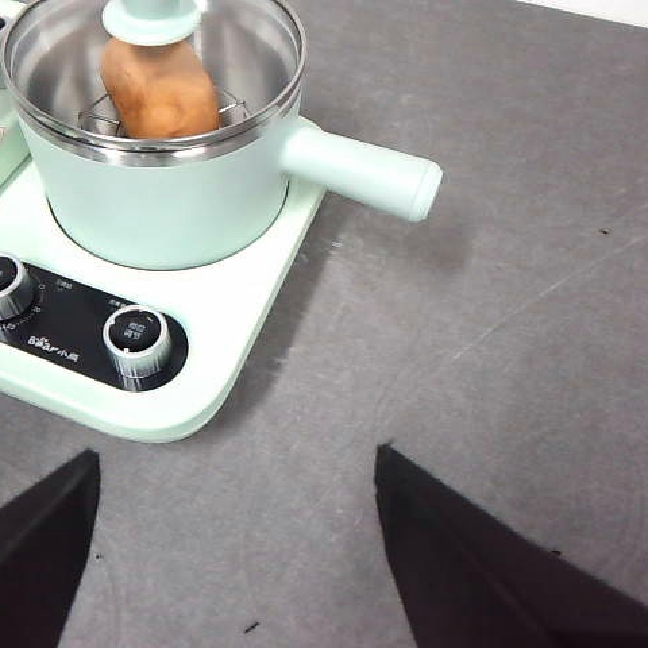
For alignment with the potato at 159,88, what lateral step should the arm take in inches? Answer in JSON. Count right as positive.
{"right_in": -1.5}
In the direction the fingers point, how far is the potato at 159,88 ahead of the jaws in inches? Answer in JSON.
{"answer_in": 9.2}
